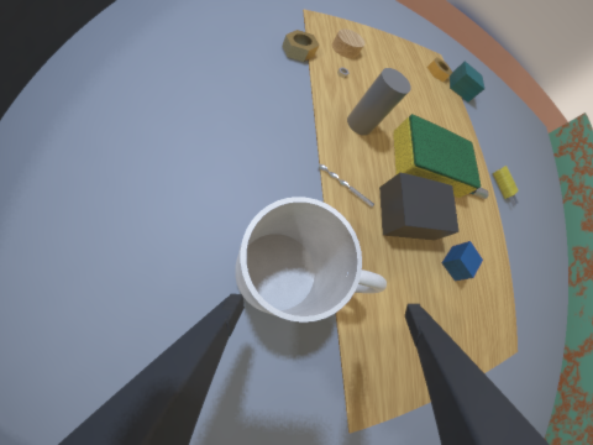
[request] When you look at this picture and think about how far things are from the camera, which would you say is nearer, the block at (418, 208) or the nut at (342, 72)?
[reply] the block
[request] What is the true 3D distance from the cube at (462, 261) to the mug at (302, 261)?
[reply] 169 mm
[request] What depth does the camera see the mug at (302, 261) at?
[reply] 229 mm
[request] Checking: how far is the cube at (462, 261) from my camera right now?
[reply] 245 mm
